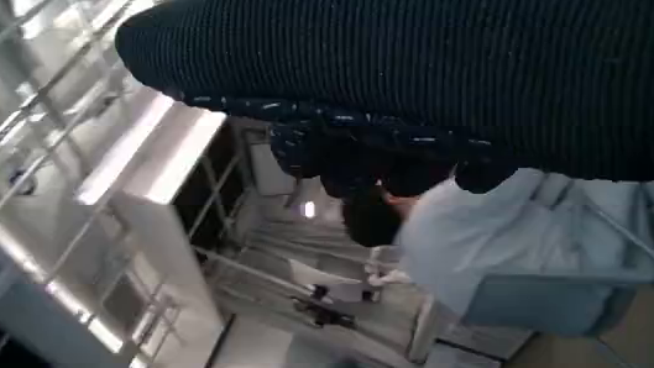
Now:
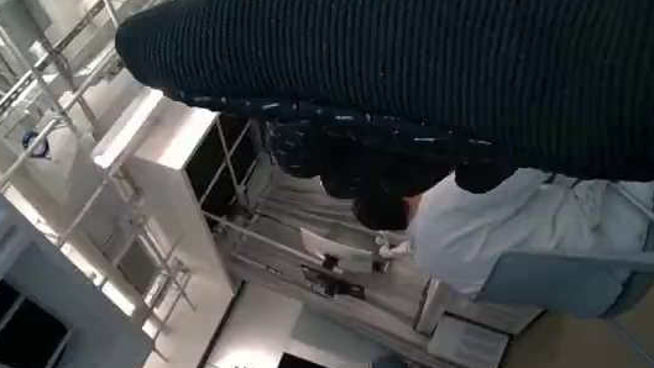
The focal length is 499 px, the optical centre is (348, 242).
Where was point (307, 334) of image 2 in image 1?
[297, 366]
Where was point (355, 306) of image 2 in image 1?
[345, 336]
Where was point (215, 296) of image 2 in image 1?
[205, 331]
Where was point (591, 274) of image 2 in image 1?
[574, 293]
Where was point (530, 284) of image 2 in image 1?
[515, 305]
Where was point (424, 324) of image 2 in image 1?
[416, 352]
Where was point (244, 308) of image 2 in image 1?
[233, 342]
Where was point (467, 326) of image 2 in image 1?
[460, 352]
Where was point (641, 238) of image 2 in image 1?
[620, 258]
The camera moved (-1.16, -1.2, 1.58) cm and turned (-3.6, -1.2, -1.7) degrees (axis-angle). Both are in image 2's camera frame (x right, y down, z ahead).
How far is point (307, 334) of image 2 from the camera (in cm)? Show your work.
In image 1: (297, 366)
Lens distortion: small
With the camera's turn undone = (297, 366) rotated by (3.6, 1.2, 1.7) degrees = (305, 332)
Parallax in x = 305 - 307 = -2 px, too small to triangulate
Depth ≈ 431.6 cm
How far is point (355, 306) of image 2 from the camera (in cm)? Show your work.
In image 1: (345, 336)
Lens distortion: small
With the camera's turn undone = (345, 336) rotated by (3.6, 1.2, 1.7) degrees = (353, 304)
Parallax in x = 353 - 355 = -2 px, too small to triangulate
Depth ≈ 419.8 cm
